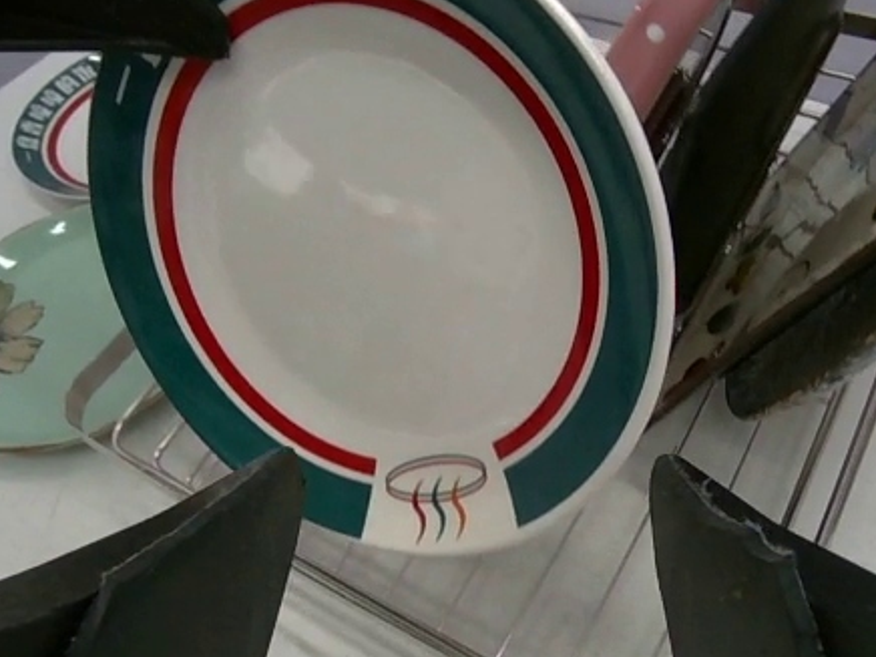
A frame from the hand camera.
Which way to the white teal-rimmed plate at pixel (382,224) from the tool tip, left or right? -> left
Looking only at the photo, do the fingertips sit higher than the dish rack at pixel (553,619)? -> yes
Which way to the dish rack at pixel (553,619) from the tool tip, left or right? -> right
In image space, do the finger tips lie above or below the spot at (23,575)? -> above
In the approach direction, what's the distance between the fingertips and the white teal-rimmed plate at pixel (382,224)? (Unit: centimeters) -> 11.5 cm
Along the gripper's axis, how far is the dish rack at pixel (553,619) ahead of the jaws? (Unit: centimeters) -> 6.9 cm
